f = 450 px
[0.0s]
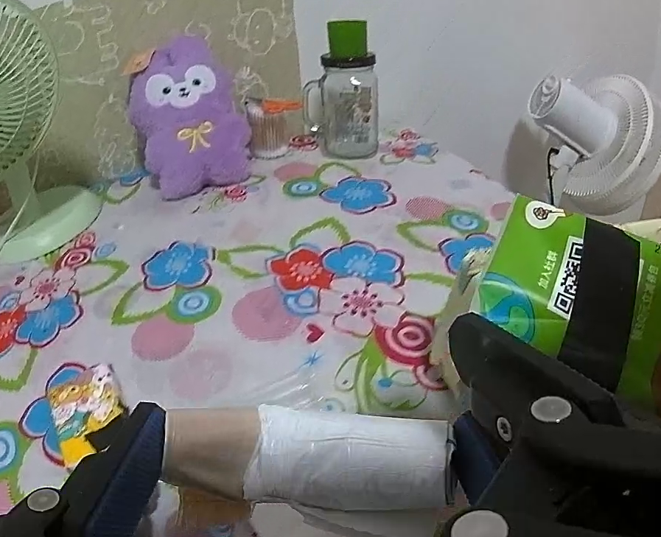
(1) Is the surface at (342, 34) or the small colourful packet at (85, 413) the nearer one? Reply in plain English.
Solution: Looking at the surface at (342, 34) and the small colourful packet at (85, 413), the camera sits closer to the small colourful packet at (85, 413).
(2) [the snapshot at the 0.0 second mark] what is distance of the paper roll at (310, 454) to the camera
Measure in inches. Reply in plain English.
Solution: Judging by eye, the paper roll at (310, 454) is 4.3 inches from the camera.
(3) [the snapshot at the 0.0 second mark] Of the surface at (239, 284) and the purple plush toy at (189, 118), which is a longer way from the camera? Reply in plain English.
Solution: Of the surface at (239, 284) and the purple plush toy at (189, 118), the one sitting further away is the purple plush toy at (189, 118).
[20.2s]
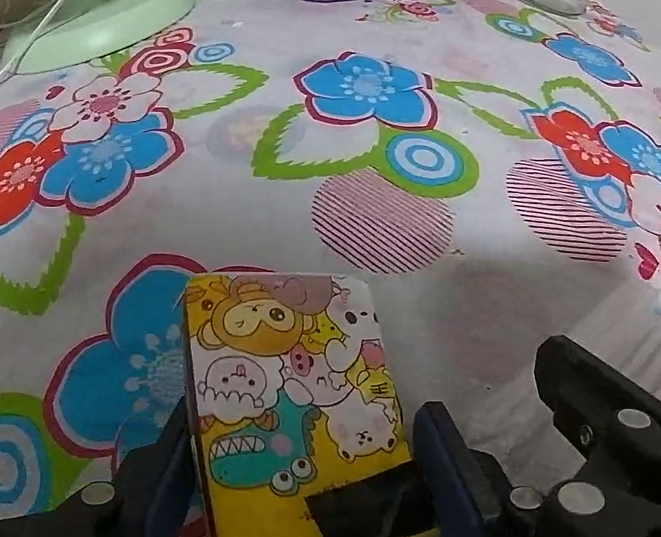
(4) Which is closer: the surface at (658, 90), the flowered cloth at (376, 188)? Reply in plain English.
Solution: In the depth comparison of the surface at (658, 90) and the flowered cloth at (376, 188), the closer one is the flowered cloth at (376, 188).
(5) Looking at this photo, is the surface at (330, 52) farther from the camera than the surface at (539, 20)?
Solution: No.
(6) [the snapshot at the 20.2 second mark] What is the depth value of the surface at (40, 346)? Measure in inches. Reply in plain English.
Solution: From the lens, the surface at (40, 346) is about 5.3 inches away.
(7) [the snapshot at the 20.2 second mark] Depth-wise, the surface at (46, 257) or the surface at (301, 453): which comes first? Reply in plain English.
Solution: Between the surface at (301, 453) and the surface at (46, 257), the nearer to the camera turns out to be the surface at (301, 453).
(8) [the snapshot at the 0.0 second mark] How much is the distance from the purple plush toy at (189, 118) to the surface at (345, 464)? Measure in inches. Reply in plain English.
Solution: From the purple plush toy at (189, 118) to the surface at (345, 464) it is 20.2 inches.
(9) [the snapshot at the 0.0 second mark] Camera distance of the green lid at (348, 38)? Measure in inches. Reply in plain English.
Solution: Along the camera's viewing axis, the green lid at (348, 38) is 20.9 inches out.
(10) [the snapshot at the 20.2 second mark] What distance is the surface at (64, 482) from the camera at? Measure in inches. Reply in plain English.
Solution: The camera sees the surface at (64, 482) at a depth of 4.2 inches.
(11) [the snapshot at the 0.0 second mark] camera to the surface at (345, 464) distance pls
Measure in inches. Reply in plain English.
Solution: The distance from the camera to the surface at (345, 464) is 4.1 inches.
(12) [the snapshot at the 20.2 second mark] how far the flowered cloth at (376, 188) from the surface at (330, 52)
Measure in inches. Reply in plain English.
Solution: The distance separating the flowered cloth at (376, 188) and the surface at (330, 52) is roughly 5.2 inches.
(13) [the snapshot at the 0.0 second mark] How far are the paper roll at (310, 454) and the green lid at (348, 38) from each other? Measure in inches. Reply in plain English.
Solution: The real-world distance between the paper roll at (310, 454) and the green lid at (348, 38) is approximately 21.4 inches.
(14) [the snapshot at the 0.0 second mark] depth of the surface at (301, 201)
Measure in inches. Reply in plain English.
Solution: The camera sees the surface at (301, 201) at a depth of 20.5 inches.
